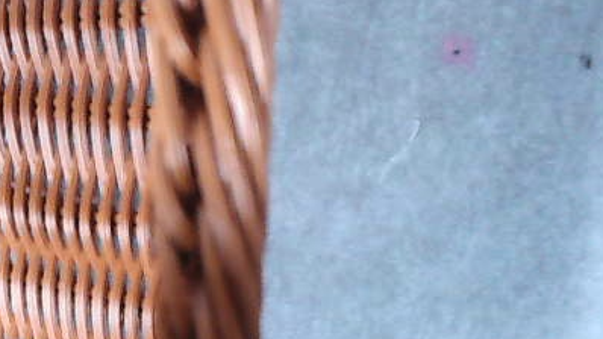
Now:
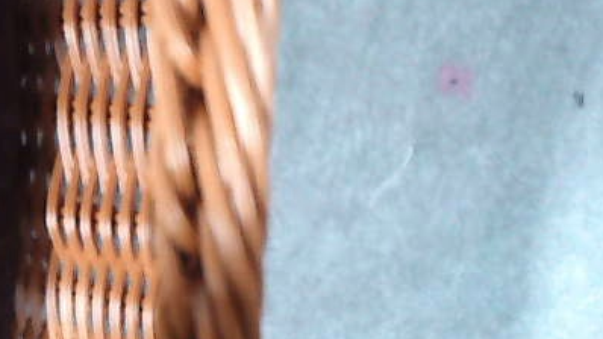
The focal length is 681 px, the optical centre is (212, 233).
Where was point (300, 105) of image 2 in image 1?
[306, 85]
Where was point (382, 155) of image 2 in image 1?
[389, 130]
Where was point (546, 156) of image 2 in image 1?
[555, 121]
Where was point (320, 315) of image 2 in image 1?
[336, 292]
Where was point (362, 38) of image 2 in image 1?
[363, 15]
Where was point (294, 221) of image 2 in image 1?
[306, 201]
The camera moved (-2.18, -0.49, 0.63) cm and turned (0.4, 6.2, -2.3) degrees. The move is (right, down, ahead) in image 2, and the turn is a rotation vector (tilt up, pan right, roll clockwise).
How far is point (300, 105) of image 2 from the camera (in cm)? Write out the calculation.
Match in image 1: (306, 85)
Lens distortion: small
With the camera's turn undone = (306, 85) rotated by (-0.4, -6.2, 2.3) degrees = (237, 94)
Parallax in x = 237 - 300 = -63 px
Pixels from centre = 237 - 212 = 25 px
Depth = (focal length × move right - pixels from centre × move ahead) / parallax = (681 × (-2.18) - 25 × 0.63) / (-63) = (-1484.58 - 15.75) / (-63) = -1500.33 / (-63) = 23.8 cm
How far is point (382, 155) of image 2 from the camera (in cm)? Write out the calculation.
Match in image 1: (389, 130)
Lens distortion: small
With the camera's turn undone = (389, 130) rotated by (-0.4, -6.2, 2.3) degrees = (316, 143)
Parallax in x = 316 - 382 = -66 px
Pixels from centre = 316 - 212 = 104 px
Depth = (focal length × move right - pixels from centre × move ahead) / parallax = (681 × (-2.18) - 104 × 0.63) / (-66) = (-1484.58 - 65.52) / (-66) = -1550.1 / (-66) = 23.5 cm
